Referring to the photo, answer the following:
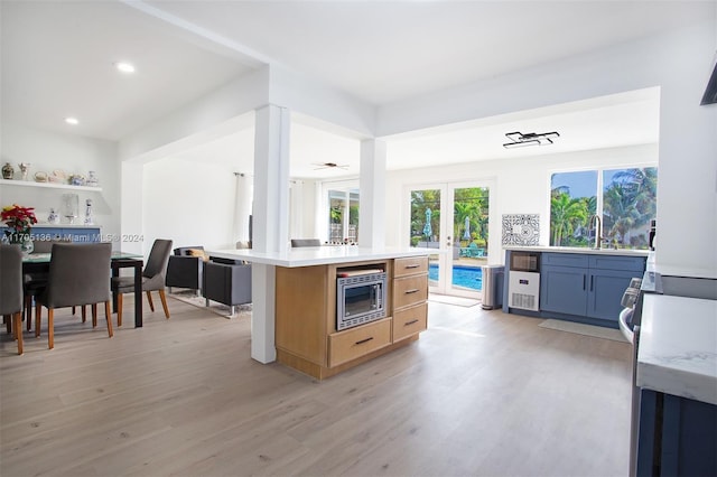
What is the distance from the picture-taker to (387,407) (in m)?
2.17

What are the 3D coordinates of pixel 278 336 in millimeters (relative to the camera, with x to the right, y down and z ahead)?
(-644, 788, 2877)

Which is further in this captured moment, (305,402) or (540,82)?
(540,82)

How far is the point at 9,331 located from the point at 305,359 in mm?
3155

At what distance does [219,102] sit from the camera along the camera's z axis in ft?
11.0

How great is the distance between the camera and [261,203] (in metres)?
2.89

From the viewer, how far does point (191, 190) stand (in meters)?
6.79

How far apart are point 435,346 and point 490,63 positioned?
2.46m

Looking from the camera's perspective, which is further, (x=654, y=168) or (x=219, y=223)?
(x=219, y=223)

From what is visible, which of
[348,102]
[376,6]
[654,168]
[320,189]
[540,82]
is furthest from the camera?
[320,189]

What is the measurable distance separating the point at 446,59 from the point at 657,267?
199 centimetres

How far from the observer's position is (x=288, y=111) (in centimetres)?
296

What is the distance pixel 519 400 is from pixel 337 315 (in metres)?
1.31

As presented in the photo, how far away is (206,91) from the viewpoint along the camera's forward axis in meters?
3.46

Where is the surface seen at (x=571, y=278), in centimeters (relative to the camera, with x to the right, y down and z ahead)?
(266, 50, 446)

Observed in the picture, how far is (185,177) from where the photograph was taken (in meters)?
6.68

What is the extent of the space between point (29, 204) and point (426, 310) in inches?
223

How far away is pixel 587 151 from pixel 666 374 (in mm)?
5707

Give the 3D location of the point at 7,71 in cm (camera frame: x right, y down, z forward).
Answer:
(-312, -149, 318)

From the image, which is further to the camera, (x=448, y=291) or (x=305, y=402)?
(x=448, y=291)

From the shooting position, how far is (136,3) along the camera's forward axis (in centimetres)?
214

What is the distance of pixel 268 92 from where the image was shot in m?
2.84

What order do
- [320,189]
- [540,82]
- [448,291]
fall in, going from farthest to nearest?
[320,189]
[448,291]
[540,82]
